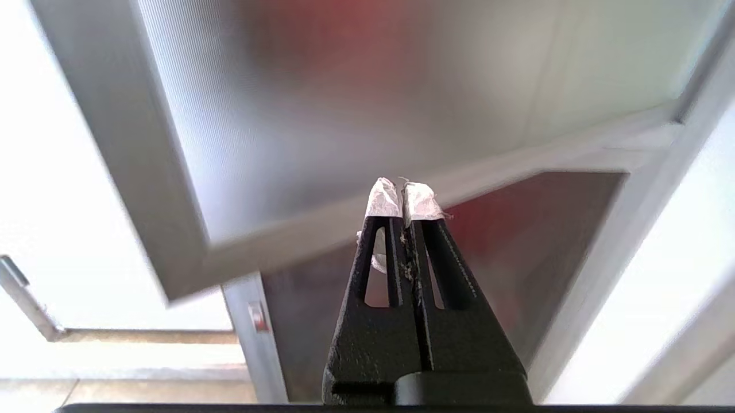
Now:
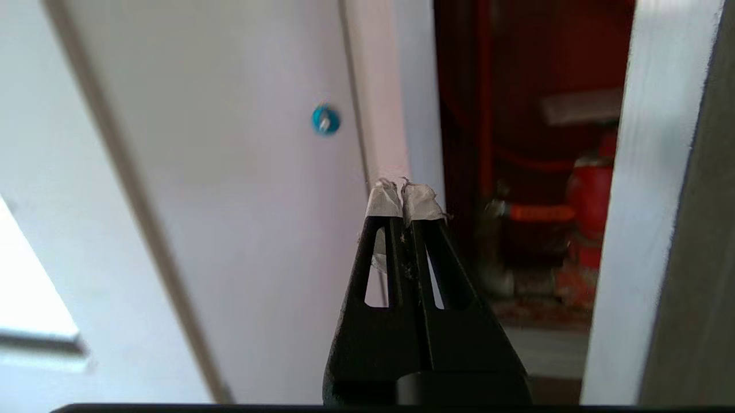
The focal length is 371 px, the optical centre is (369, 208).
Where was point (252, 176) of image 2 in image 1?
out of view
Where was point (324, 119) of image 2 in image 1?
out of view
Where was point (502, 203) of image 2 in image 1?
out of view
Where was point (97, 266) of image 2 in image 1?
out of view
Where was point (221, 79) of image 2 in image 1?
out of view
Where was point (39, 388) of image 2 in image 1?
out of view
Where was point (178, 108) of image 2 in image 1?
out of view
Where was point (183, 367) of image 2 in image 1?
out of view
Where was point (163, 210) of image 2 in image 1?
out of view
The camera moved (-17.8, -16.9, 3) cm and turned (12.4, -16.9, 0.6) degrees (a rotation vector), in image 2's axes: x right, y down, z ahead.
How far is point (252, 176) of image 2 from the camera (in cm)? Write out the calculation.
Same point in image 1: out of view, so can't triangulate
Estimated depth ≈ 70.6 cm
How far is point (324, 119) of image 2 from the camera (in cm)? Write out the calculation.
Same point in image 1: out of view, so can't triangulate
Estimated depth ≈ 60.7 cm
